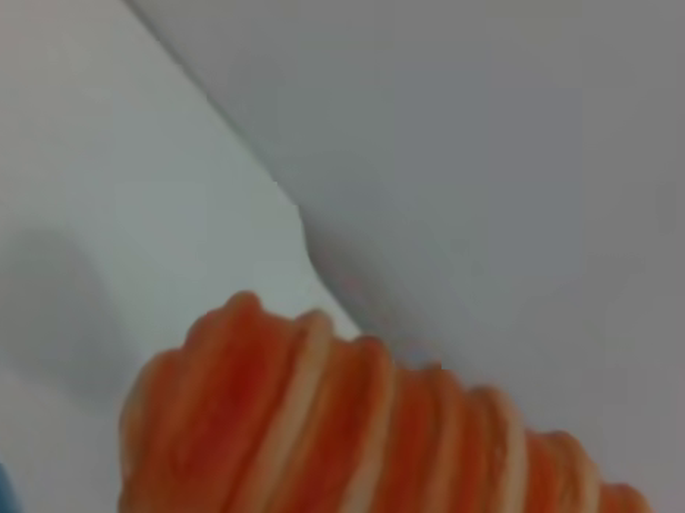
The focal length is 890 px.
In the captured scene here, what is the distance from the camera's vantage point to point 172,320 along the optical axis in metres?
0.417

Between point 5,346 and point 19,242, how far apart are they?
0.201ft

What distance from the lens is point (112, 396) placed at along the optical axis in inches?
14.85

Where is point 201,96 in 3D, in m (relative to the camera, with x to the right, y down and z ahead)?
(-0.087, -0.099, 0.546)

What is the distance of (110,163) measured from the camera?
474mm

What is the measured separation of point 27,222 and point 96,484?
0.468ft

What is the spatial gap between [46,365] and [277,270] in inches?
5.37

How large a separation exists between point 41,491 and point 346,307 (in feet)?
0.648

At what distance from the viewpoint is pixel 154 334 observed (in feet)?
1.337

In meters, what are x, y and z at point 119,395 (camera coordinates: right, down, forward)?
(-0.096, 0.059, 0.379)

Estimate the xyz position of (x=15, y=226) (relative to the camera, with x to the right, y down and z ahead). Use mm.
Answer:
(-156, -14, 420)

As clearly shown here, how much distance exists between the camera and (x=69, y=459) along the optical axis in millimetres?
350

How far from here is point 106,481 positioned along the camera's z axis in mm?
349

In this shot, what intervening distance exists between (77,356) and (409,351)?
0.193 m

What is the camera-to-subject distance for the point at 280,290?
1.505 ft

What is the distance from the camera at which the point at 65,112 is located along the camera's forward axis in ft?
1.603

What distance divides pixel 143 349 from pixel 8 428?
7.0 cm

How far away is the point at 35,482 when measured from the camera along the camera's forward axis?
0.338 metres
